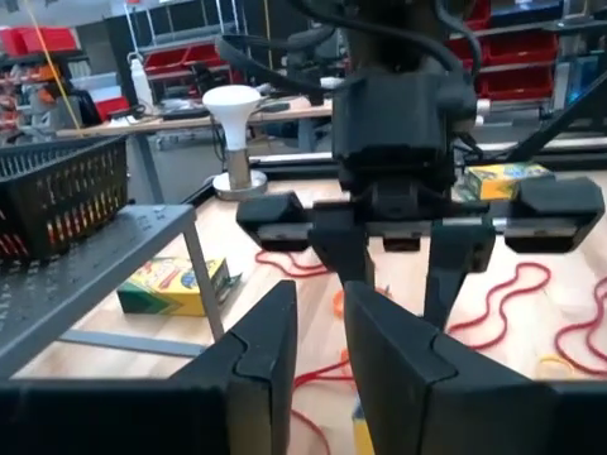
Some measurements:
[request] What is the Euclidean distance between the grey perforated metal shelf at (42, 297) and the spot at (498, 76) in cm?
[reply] 420.8 cm
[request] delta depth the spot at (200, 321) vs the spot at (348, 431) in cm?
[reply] 12.9 cm
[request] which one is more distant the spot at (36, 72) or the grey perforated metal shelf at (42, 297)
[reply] the spot at (36, 72)
